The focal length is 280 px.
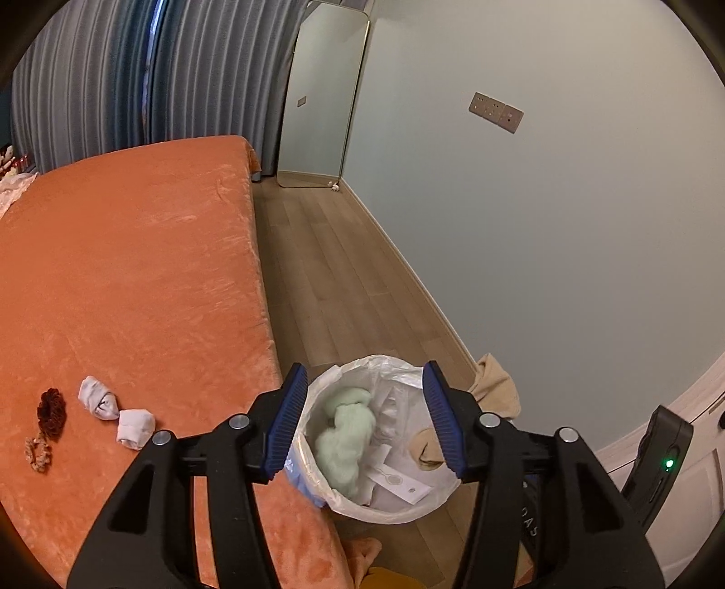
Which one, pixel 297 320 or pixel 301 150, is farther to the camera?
pixel 301 150

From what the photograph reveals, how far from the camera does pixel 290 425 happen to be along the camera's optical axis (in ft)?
0.325

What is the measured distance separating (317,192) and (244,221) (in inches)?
54.35

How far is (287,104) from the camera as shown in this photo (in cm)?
153.2

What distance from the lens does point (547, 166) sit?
67.4cm

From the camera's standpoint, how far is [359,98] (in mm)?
1630

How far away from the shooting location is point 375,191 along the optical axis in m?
1.628

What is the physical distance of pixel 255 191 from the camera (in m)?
1.743

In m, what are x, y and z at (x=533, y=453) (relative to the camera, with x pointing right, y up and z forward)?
(0.055, -0.051, 0.067)

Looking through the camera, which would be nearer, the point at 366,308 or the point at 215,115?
the point at 366,308

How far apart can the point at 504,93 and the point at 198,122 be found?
5.797ft

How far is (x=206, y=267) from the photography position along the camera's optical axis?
0.515m

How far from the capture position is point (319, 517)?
0.916 ft

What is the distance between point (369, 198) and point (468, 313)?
99.3 cm

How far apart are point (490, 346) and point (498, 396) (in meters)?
0.887

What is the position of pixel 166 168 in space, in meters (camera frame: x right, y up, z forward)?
(-0.755, 0.484, 0.791)

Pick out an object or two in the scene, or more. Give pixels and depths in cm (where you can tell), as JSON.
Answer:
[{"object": "wooden floor", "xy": [326, 272], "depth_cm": 134.0}, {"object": "white-lined trash bin", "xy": [435, 503], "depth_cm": 28.2}, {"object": "dark red scrunchie", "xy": [51, 413]}, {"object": "bed", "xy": [136, 272], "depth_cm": 45.0}]

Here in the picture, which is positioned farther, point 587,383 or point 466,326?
point 466,326
